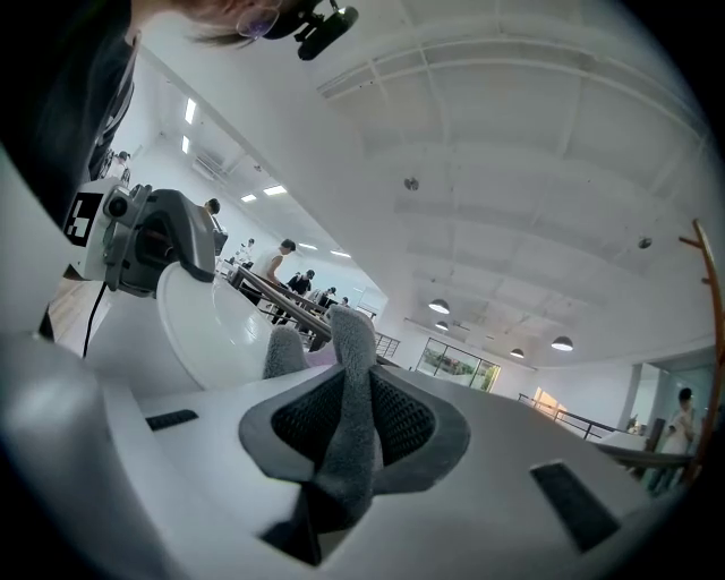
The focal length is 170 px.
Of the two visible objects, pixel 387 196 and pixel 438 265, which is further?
pixel 438 265

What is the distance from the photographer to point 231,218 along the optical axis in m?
5.491

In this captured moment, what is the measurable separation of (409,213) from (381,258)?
1290mm

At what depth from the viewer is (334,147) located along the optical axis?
211.6 centimetres

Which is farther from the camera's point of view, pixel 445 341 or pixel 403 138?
pixel 445 341

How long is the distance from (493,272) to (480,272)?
0.338 meters

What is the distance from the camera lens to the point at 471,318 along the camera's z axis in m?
5.998

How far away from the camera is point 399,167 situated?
102.88 inches

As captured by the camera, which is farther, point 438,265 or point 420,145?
point 438,265

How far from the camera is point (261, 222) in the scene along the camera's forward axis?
6542 mm

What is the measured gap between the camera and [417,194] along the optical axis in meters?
3.030

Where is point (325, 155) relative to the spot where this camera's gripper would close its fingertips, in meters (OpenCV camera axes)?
(-0.451, -1.871, 1.981)

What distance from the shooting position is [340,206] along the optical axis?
2711mm

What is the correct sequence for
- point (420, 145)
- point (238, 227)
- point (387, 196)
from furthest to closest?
point (238, 227) > point (387, 196) > point (420, 145)

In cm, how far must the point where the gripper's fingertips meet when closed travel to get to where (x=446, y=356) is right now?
764.8

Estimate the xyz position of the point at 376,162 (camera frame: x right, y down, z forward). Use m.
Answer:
(0.336, -2.177, 2.701)

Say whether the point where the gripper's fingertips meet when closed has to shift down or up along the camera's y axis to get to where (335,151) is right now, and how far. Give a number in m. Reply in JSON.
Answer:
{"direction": "up", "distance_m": 2.008}

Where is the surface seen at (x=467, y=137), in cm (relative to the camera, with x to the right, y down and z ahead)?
(141.8, -189.7, 159.4)

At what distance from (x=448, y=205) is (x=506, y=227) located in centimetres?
119.2

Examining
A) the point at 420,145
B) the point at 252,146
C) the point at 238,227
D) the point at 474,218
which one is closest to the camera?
the point at 252,146

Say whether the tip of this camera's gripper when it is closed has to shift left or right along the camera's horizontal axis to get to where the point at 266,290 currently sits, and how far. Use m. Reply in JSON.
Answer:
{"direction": "left", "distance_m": 0.794}

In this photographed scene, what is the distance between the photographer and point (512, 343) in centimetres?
511.1

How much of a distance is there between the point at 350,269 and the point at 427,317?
369.6 cm

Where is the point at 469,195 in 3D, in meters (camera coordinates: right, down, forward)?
(1.901, -1.507, 2.436)

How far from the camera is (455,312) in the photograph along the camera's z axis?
6.166m

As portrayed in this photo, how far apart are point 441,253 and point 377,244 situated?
183.1 centimetres

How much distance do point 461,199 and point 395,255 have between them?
7.746 ft
